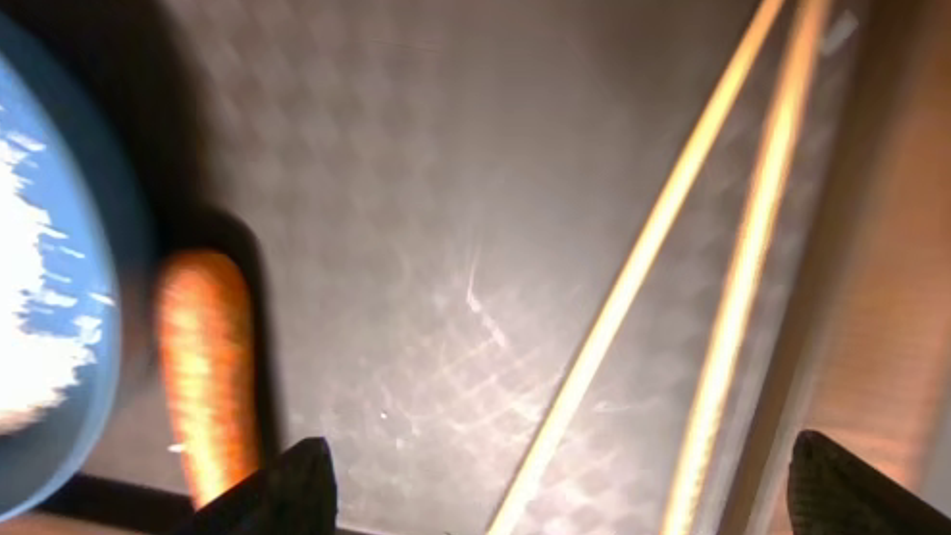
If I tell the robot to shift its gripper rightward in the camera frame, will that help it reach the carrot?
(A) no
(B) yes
(A)
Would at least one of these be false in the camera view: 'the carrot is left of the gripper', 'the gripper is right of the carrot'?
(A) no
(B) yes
(A)
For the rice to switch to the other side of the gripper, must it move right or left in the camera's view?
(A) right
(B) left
(A)
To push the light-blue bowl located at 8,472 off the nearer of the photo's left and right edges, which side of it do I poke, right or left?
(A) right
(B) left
(A)
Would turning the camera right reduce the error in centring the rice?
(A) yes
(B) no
(B)
